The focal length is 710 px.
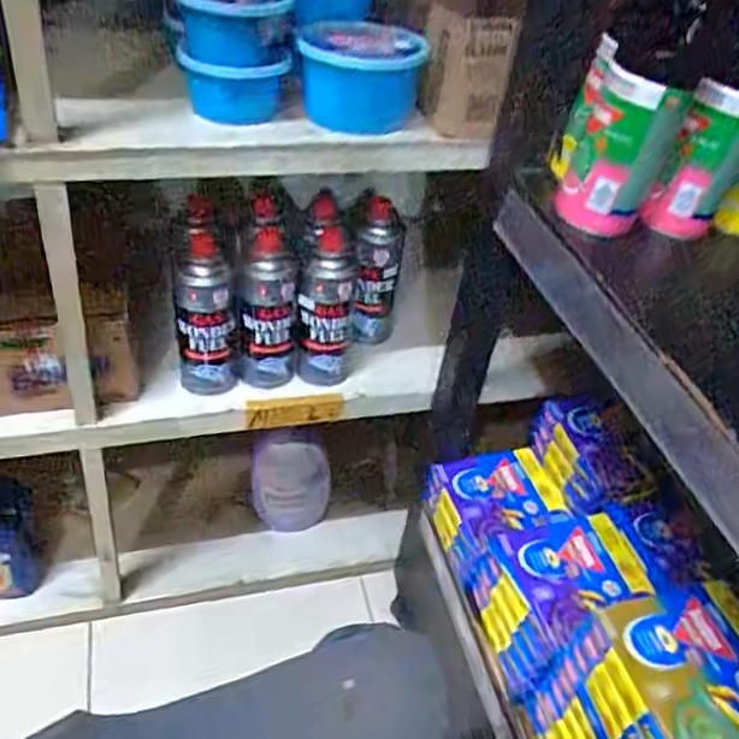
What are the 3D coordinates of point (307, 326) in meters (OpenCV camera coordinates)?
(-0.069, -0.048, 0.796)

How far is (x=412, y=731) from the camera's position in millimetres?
464

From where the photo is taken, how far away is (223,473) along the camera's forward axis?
1.207 meters

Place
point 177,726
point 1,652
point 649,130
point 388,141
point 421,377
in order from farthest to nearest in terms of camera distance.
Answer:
point 1,652 → point 421,377 → point 388,141 → point 649,130 → point 177,726

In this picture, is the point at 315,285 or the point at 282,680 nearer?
the point at 282,680

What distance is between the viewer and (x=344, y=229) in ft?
2.685

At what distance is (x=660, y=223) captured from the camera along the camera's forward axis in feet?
1.864

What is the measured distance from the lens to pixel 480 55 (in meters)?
0.594

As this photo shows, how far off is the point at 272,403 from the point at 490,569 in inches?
12.03

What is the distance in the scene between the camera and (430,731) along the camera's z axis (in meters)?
0.467

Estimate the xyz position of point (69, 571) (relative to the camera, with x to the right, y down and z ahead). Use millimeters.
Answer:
(-428, 287, 1017)

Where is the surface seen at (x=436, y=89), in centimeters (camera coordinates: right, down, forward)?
(5.8, -24.1, 61.6)

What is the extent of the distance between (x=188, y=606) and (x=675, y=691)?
71.5 cm

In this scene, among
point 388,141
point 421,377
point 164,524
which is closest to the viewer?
point 388,141

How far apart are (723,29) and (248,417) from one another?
587mm

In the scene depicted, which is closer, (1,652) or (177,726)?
(177,726)

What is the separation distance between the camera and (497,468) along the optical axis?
0.864 metres

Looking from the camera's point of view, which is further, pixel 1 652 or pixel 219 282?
pixel 1 652

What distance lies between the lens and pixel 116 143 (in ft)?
1.924

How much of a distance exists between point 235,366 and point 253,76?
325 millimetres

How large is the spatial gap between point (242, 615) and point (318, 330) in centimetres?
51.3

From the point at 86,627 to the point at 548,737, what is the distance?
675 millimetres

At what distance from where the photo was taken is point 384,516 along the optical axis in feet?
3.773
